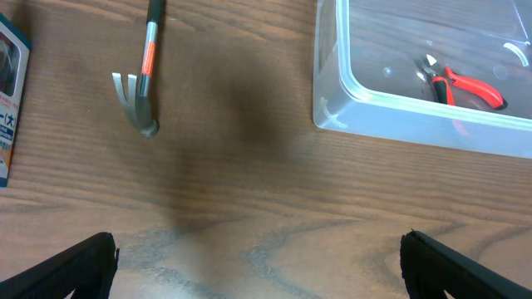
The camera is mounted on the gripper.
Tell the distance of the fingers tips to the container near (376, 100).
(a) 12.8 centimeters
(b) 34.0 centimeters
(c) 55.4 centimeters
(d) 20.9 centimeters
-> (a)
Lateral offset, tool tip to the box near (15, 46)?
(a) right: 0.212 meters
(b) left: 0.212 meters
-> (b)
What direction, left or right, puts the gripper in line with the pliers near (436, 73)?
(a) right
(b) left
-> (a)
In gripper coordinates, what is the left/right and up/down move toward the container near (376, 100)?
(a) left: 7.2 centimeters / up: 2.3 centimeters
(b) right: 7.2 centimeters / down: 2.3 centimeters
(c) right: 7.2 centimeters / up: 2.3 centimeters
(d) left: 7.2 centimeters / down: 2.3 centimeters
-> (c)
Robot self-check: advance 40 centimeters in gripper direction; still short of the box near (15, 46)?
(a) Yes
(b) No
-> (b)
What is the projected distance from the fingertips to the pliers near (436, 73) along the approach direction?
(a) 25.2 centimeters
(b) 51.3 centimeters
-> (a)
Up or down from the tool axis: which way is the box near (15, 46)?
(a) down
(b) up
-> (b)
